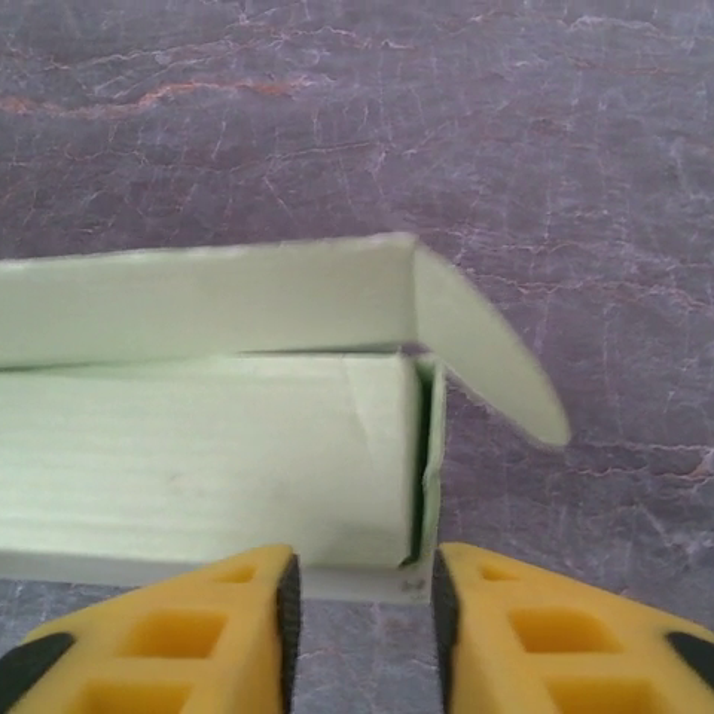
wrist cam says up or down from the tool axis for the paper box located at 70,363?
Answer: up
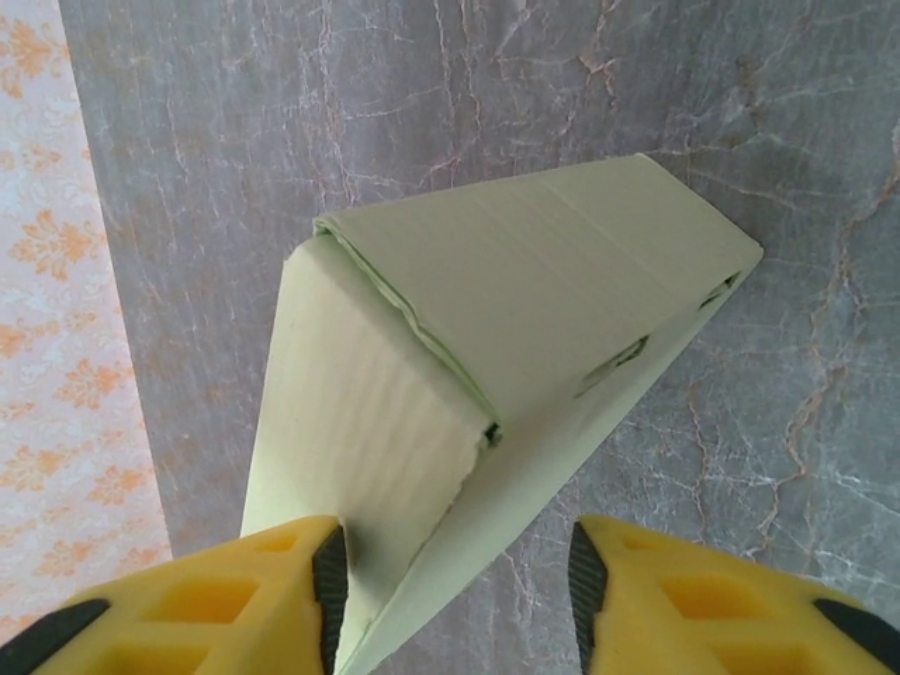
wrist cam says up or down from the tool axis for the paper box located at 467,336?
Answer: up
